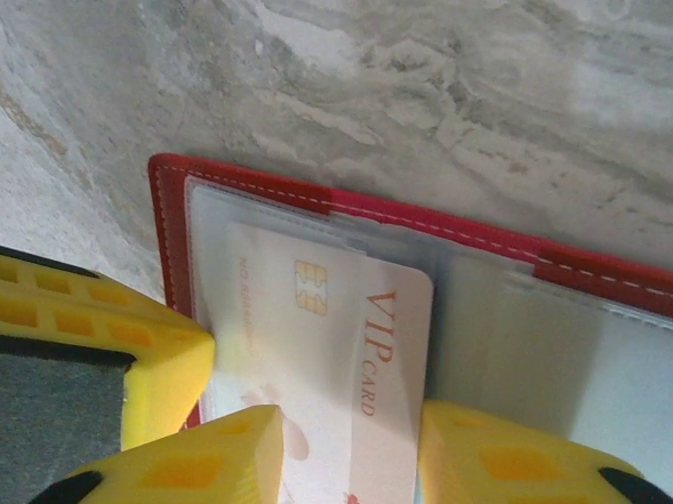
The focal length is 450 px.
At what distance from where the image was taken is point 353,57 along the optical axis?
3.35 inches

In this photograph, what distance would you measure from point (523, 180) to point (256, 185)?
59 millimetres

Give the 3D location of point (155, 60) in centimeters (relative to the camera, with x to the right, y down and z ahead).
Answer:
(-4.7, -5.0, 11.7)

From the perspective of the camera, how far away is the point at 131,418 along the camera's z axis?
0.094 m

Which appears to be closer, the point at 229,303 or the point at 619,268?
the point at 619,268

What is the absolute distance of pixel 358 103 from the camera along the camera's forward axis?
0.088m

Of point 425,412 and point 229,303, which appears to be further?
point 229,303

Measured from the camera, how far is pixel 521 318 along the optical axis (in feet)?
0.249

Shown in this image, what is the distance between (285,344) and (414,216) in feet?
0.152

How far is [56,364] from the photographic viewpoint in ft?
0.263

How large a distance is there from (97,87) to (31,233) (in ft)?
0.320

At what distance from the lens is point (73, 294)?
4.22 inches

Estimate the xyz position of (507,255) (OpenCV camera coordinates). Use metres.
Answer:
(0.029, 0.001, 0.075)

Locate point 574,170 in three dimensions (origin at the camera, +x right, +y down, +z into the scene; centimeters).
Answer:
(3.8, -1.3, 7.0)

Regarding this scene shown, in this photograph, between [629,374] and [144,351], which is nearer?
[629,374]

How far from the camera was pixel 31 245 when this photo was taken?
20.2 cm

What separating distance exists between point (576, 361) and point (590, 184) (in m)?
0.029

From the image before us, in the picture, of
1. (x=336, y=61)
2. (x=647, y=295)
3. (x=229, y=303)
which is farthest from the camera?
(x=229, y=303)

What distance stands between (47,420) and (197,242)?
53 mm

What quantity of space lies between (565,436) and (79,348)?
3.66 inches

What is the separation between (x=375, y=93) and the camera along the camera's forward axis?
8.5 centimetres

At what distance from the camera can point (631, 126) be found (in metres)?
0.064

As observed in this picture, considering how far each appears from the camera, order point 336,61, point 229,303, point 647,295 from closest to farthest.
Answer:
point 647,295, point 336,61, point 229,303
